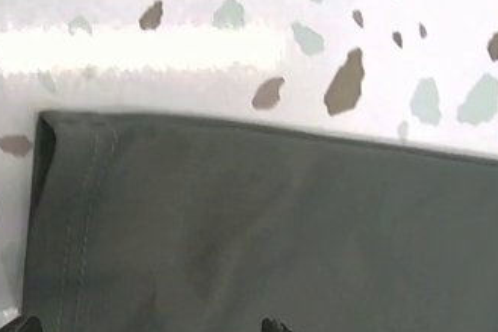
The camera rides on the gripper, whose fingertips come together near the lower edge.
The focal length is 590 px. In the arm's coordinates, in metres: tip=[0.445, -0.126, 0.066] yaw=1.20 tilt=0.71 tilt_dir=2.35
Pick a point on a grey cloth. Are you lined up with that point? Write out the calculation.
Grey cloth: pixel (368, 258)
Going straight down, the gripper lands at: (102, 274)
Offset right in the image ≈ 0.109 m
Offset up in the image ≈ -0.004 m
Image right, in the arm's axes = (cos(yaw), sin(yaw)) = (cos(1.20), sin(1.20)) = (0.362, 0.932)
Image up, in the arm's axes = (-sin(yaw), cos(yaw)) = (-0.932, 0.362)
Move = offset right × image right + offset up × image up = 0.109 × (0.362, 0.932) + (-0.004) × (-0.932, 0.362) = (0.043, 0.100) m
Goal = tip + move = (0.445, -0.126) + (0.043, 0.100) = (0.488, -0.026) m
Length of the move = √(0.043² + 0.100²) = 0.109 m
Lined up (within 0.02 m)? 0.109 ≥ 0.02, so no
